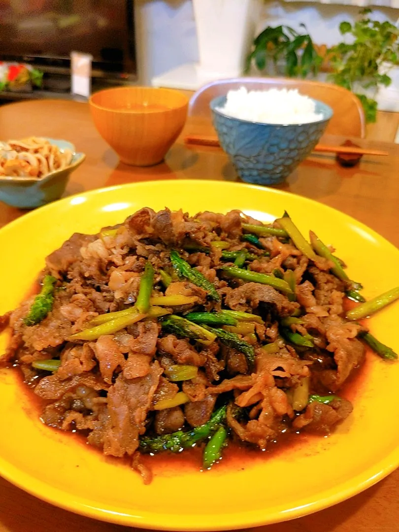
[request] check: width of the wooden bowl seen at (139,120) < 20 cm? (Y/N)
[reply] Y
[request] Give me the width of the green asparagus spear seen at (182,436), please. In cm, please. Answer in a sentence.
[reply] To grasp the green asparagus spear seen at (182,436), the gripper must open about 1 cm.
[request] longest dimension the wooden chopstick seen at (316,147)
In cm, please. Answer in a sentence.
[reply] The longest visible dimension of the wooden chopstick seen at (316,147) is 22 cm.
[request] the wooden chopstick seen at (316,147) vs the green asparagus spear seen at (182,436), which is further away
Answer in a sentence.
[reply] From the camera's viewpoint, the farther of the wooden chopstick seen at (316,147) and the green asparagus spear seen at (182,436) is the wooden chopstick.
